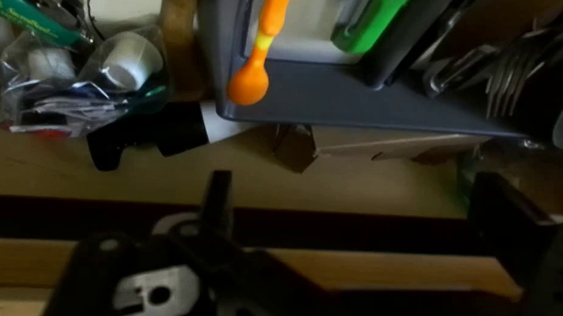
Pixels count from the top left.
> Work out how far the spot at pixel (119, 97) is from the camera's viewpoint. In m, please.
0.281m
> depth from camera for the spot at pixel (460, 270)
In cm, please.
22.6cm
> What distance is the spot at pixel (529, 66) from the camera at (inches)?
10.9in
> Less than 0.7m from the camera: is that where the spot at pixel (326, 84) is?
Yes
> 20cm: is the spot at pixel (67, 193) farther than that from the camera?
Yes
